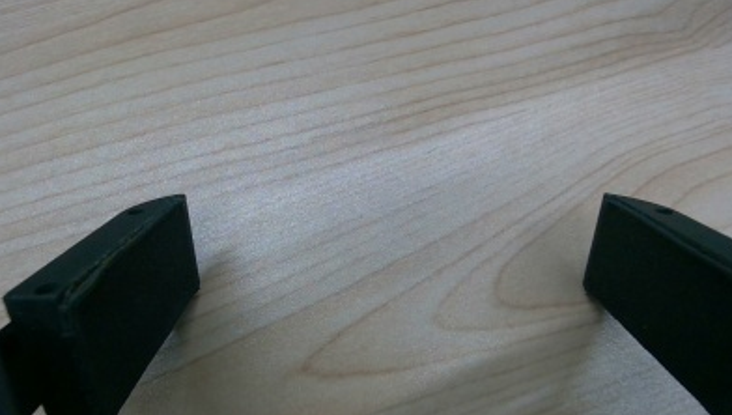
Seen from the camera, the surface at 391,395 lies further off than the surface at 665,271 by about two centimetres.
Seen from the camera, the surface at 66,94 lies further off than the surface at 508,395 by about three centimetres.
Seen from the camera, the surface at 197,30 lies further off than the surface at 197,352 by about four centimetres.
The Euclidean distance from the surface at 508,395 to the surface at 391,395 measures three centimetres.
The surface at 443,210 appears at a camera distance of eleven centimetres.
The straight-line distance between the surface at 197,30 and the surface at 665,271 is fifteen centimetres.
